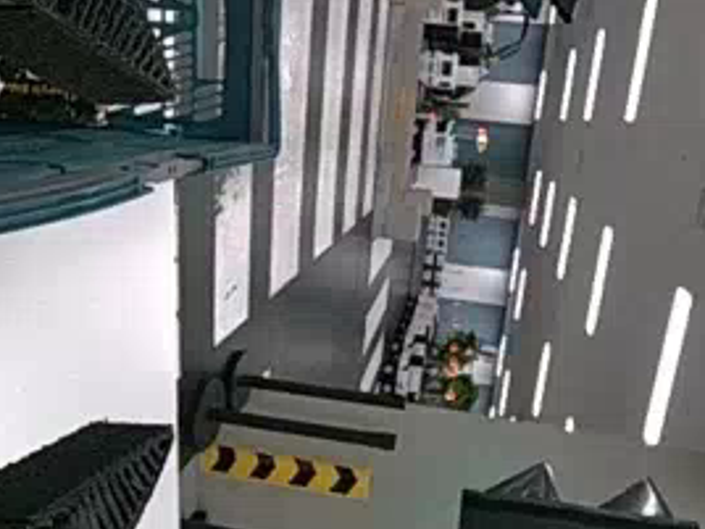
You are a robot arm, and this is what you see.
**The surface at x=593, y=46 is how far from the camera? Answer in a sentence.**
From where the picture was taken, the surface at x=593, y=46 is about 322.5 in away.

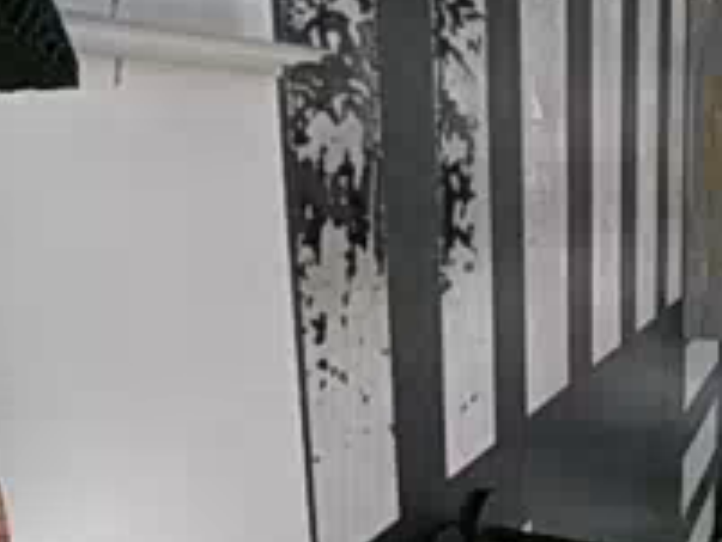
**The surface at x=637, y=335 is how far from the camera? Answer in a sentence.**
From where the picture was taken, the surface at x=637, y=335 is about 186.6 in away.

